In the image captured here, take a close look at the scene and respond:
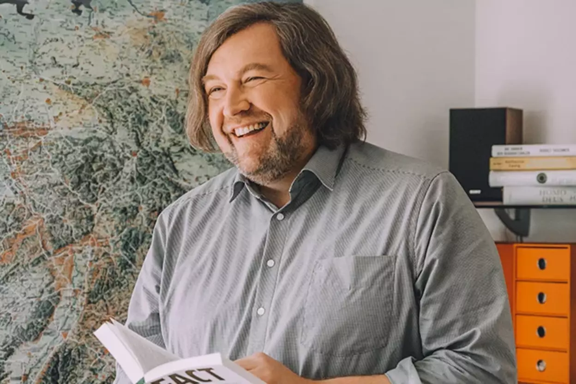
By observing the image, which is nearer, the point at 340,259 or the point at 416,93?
the point at 340,259

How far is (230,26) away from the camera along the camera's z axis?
1693 mm

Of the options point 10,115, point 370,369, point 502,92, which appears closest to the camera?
point 370,369

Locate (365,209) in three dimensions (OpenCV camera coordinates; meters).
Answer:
(0.16, 0.04, 1.54)

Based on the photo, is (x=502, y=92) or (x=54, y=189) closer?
(x=54, y=189)

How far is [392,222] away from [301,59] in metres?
0.45

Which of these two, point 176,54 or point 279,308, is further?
point 176,54

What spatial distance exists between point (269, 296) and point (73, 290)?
1047 mm

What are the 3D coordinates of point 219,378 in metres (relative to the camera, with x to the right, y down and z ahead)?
(-0.11, 0.29, 1.18)

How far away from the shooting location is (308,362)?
1.44 metres

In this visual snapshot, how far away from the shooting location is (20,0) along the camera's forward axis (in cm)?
232

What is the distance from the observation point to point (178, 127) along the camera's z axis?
2.52m

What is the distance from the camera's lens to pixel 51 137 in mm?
2348

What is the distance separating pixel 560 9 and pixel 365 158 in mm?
1279

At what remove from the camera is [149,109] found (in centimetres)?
248

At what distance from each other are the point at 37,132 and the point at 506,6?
172cm

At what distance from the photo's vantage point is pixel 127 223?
8.02 ft

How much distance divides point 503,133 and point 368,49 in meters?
0.61

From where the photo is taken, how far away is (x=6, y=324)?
2.29 metres

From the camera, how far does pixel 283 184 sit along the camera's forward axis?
168 centimetres

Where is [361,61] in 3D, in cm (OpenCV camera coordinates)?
(27, -49, 284)

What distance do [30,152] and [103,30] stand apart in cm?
45

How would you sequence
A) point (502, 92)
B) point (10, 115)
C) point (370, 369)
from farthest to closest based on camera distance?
point (502, 92), point (10, 115), point (370, 369)
